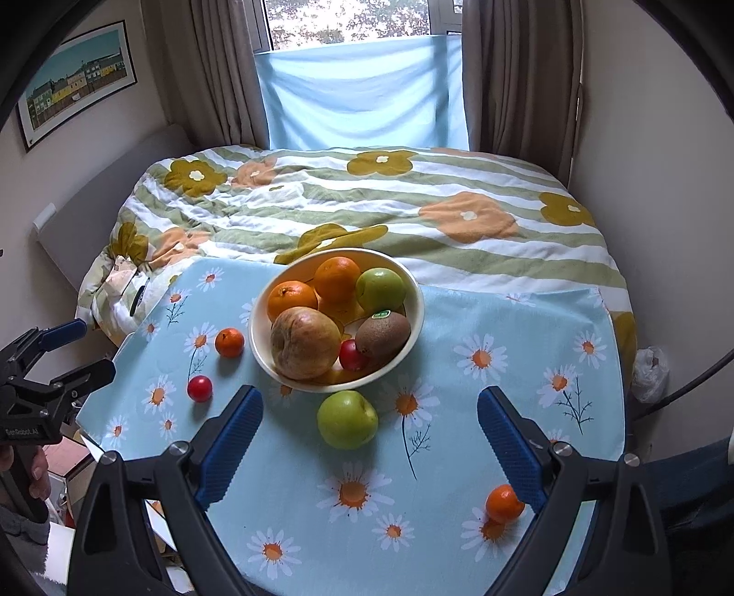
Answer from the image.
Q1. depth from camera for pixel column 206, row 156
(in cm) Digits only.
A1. 111.9

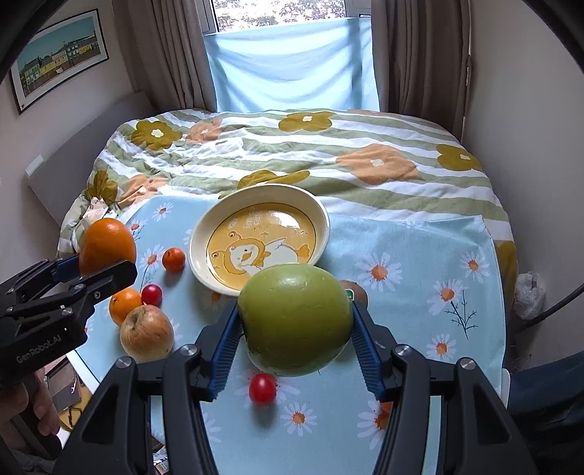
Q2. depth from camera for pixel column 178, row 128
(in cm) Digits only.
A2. 118.8

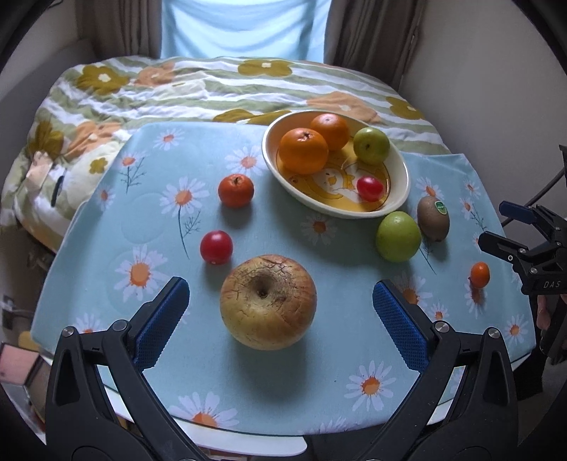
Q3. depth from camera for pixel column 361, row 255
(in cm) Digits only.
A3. 22.4

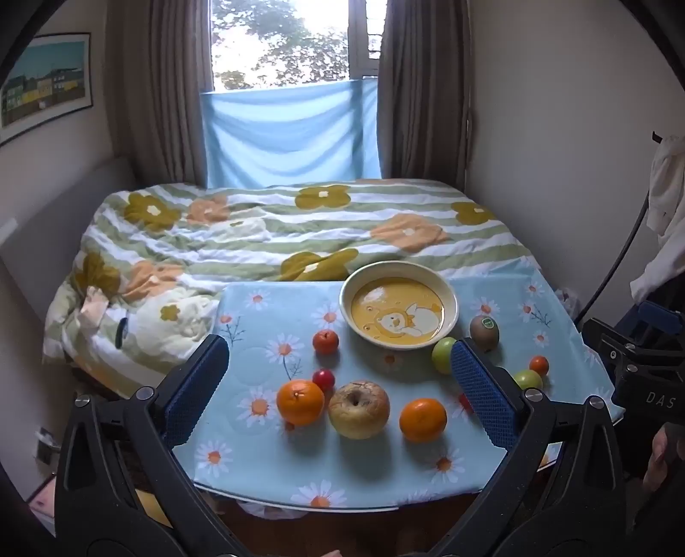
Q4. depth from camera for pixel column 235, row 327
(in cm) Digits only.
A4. 42.5

